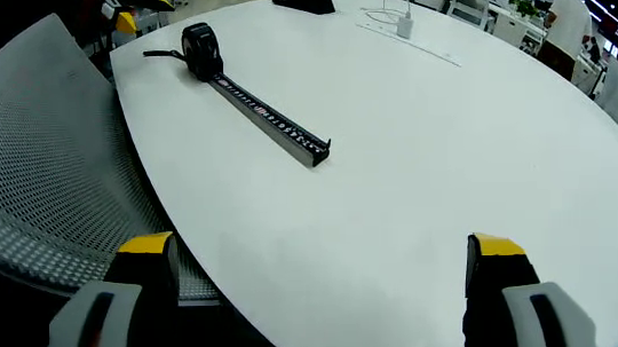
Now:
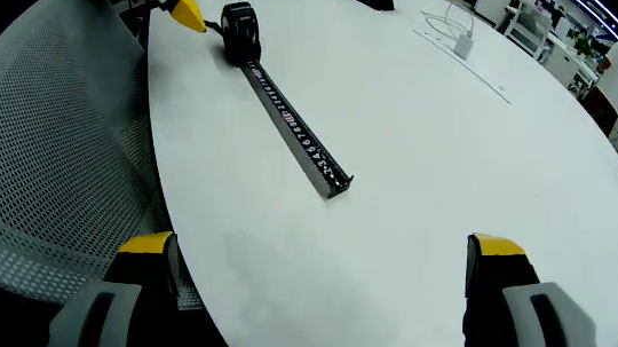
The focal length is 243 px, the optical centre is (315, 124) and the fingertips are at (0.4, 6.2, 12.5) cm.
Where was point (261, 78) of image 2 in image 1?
[228, 86]
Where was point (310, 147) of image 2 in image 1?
[286, 128]
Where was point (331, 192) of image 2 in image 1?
[314, 160]
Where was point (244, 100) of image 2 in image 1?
[217, 108]
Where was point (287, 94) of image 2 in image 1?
[255, 93]
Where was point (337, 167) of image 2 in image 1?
[313, 138]
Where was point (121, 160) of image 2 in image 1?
[112, 175]
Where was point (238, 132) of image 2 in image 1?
[218, 132]
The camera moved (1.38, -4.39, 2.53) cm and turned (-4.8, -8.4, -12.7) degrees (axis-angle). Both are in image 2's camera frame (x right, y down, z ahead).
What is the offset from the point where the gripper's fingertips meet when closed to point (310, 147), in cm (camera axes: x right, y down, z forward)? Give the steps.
Match in image 1: (286, 128)
Lens distortion: small
Corrected for the turn = (286, 128) rotated by (4.8, 8.4, 12.7) degrees = (324, 105)
Disparity in y = 105 - 147 = -42 px
Pixels from centre = 105 - 124 = -19 px
Depth = (focal length × move down - pixels from centre × move ahead) / disparity = (243 × (-4.39) - (-19) × 2.53) / (-42) = (-1066.77 - (-48.07)) / (-42) = -1018.7 / (-42) = 24.3 cm
Right of the camera = (x - centre x) × depth / focal length = (310 - 315) × 24.3 / 243 = -0.5 cm
Down from the camera = (y - centre y) × depth / focal length = (147 - 124) × 24.3 / 243 = 2.3 cm
Offset = (right, down, depth) - fingertips = (-0.5, 2.3, 24.3) - (0.4, 6.2, 12.5) = (-0.9, -3.9, 11.8) cm
If I closed now, would that point be between the fingertips? no
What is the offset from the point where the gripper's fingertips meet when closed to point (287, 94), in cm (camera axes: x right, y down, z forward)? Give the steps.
Match in image 1: (255, 93)
Lens distortion: small
Corrected for the turn = (255, 93) rotated by (4.8, 8.4, 12.7) degrees = (301, 65)
Disparity in y = 65 - 94 = -29 px
Pixels from centre = 65 - 124 = -59 px
Depth = (focal length × move down - pixels from centre × move ahead) / disparity = (243 × (-4.39) - (-59) × 2.53) / (-29) = (-1066.77 - (-149.27)) / (-29) = -917.5 / (-29) = 31.6 cm
Right of the camera = (x - centre x) × depth / focal length = (287 - 315) × 31.6 / 243 = -3.6 cm
Down from the camera = (y - centre y) × depth / focal length = (94 - 124) × 31.6 / 243 = -3.9 cm
Offset = (right, down, depth) - fingertips = (-3.6, -3.9, 31.6) - (0.4, 6.2, 12.5) = (-4.0, -10.1, 19.1) cm
If I closed now, would that point be between the fingertips? no
